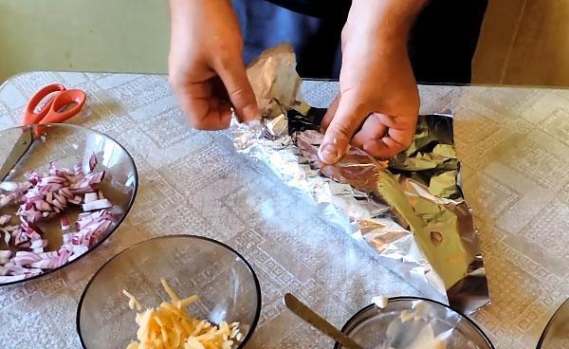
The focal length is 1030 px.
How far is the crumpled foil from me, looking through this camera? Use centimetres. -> 102.9cm
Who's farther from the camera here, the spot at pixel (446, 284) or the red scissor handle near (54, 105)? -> the red scissor handle near (54, 105)
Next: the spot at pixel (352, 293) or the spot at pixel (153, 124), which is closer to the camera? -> the spot at pixel (352, 293)
